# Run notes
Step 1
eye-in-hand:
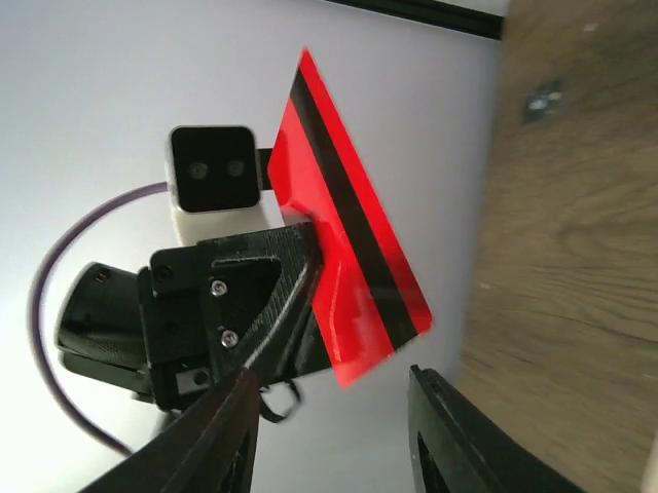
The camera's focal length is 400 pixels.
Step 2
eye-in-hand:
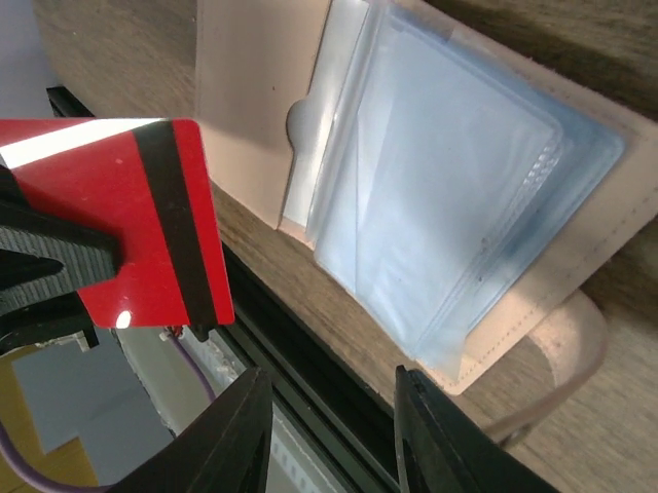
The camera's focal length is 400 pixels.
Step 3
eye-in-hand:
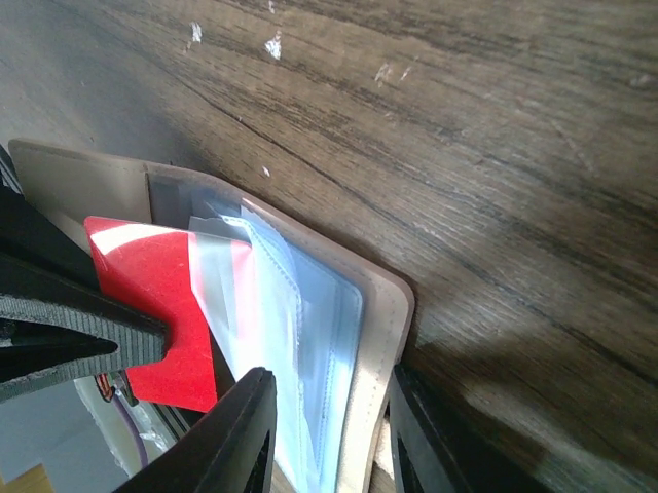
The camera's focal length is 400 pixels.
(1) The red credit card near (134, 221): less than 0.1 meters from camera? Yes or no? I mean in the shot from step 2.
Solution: no
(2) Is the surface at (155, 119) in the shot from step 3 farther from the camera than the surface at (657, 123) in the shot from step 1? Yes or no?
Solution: no
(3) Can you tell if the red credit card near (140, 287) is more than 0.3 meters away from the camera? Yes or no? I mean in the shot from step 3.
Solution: no
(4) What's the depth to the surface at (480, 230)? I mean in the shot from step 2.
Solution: 0.101 meters
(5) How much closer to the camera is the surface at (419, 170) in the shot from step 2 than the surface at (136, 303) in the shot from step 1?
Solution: 0.127 meters
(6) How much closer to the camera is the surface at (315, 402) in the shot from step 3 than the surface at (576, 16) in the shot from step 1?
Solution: 0.398 meters
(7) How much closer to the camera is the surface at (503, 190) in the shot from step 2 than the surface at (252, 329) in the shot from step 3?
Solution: 0.028 meters
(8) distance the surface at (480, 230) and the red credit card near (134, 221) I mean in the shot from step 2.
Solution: 0.101 meters
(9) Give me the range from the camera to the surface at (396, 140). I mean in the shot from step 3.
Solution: 0.075 meters
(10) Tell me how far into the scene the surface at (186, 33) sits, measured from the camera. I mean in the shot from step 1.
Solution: 0.697 meters
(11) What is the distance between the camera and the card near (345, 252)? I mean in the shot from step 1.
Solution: 0.113 meters
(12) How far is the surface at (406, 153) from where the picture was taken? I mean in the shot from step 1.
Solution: 0.747 meters
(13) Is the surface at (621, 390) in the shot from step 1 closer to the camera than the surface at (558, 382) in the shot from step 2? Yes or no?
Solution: no
